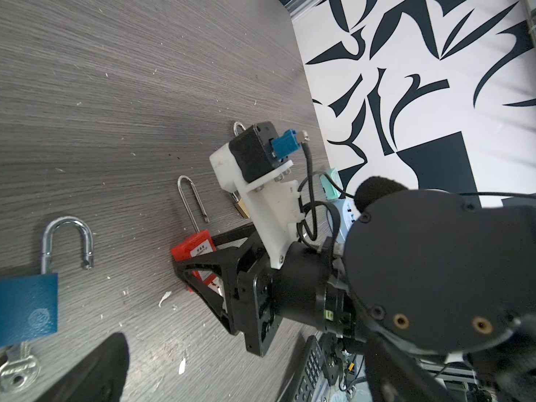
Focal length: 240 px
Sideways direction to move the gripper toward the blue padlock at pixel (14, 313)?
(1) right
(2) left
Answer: 2
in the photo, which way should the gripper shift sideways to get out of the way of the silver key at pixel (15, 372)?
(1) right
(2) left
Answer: 1
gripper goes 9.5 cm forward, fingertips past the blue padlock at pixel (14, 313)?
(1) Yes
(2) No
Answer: 1
